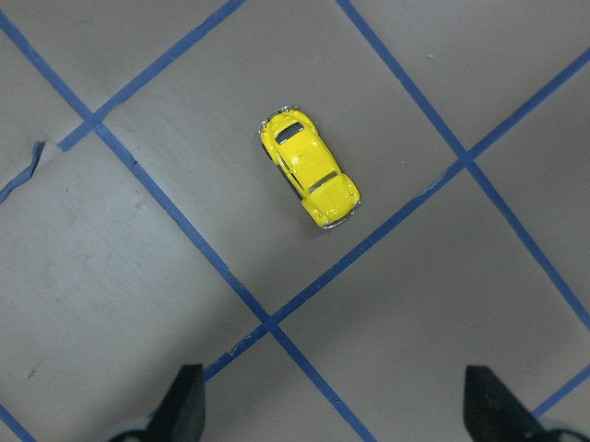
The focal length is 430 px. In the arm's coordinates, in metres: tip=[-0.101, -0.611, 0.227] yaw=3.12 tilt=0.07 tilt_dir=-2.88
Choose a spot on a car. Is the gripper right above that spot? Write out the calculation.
Car: pixel (309, 168)
Going straight down, the gripper lands at: (293, 265)
Gap right in the picture: about 0.012 m
Gap up in the picture: about 0.085 m
Picture right, in the arm's axes = (cos(yaw), sin(yaw)) = (cos(3.12), sin(3.12)) = (-1.000, 0.022)
Picture up, in the arm's axes = (-sin(yaw), cos(yaw)) = (-0.022, -1.000)
Move = gap right * picture right + gap up * picture up = 0.012 * (-1.000, 0.022) + 0.085 * (-0.022, -1.000) = (-0.014, -0.085) m
Target = tip + move = (-0.101, -0.611) + (-0.014, -0.085) = (-0.115, -0.696) m
Distance to move = sqrt((-0.014)^2 + (-0.085)^2) = 0.086 m
Lined up (within 0.02 m)? 0.086 >= 0.02, so no
